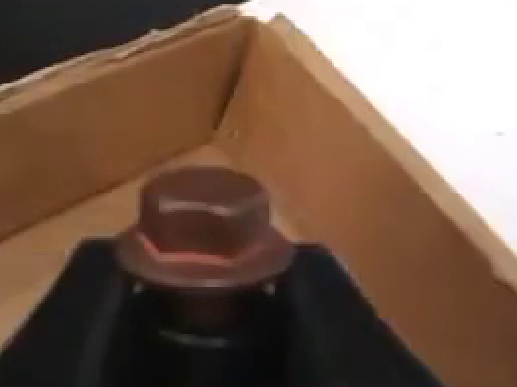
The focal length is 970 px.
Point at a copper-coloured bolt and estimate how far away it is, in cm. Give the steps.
Position in the image: (205, 236)
Endpoints: (132, 229), (276, 229)
Apparent size = 276 - 132 = 144 px
True size ≈ 1.6 cm
Depth = focal length × true size / apparent size = 970 × 1.6 / 144 = 10.8 cm
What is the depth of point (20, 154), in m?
0.19
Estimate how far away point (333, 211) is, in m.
0.20
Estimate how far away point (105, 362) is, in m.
0.09
